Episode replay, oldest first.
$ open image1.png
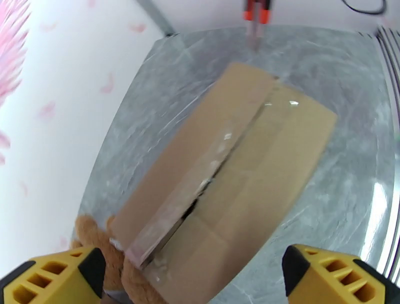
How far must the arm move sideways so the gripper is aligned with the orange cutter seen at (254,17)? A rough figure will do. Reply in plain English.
Maybe 67 mm to the right.
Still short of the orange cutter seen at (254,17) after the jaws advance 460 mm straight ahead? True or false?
false
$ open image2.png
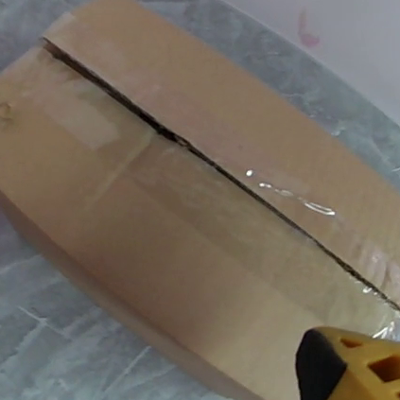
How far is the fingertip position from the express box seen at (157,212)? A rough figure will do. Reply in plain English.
74 mm.
